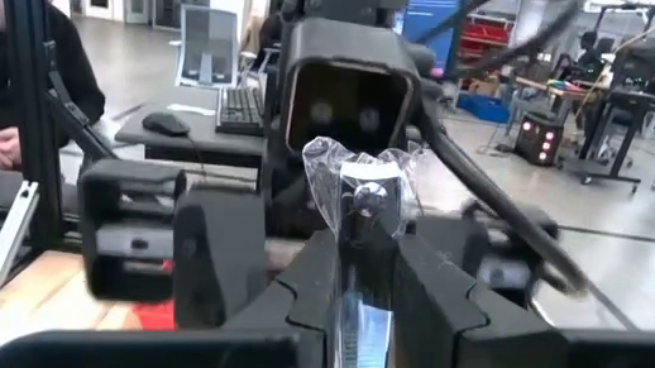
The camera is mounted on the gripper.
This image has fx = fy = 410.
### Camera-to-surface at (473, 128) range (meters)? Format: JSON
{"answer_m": 5.49}

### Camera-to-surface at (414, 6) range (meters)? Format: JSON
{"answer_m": 0.88}

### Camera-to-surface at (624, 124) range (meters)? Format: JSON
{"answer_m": 4.35}

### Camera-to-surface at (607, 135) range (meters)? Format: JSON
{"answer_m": 4.49}

